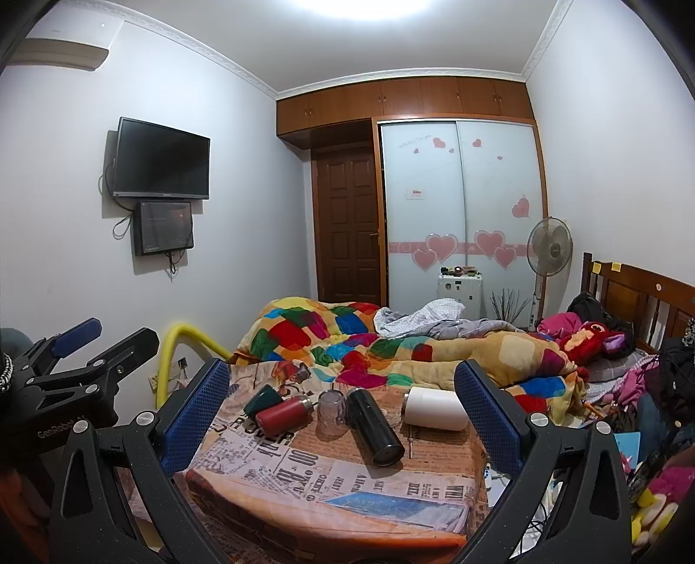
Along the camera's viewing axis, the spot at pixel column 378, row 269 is 3.09 m out.
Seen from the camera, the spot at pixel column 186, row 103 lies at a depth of 1.29 m.
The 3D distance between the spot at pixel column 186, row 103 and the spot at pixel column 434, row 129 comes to 2.05 m.
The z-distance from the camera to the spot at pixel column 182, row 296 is 1.49 m.
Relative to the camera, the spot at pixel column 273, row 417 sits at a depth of 0.52 m.
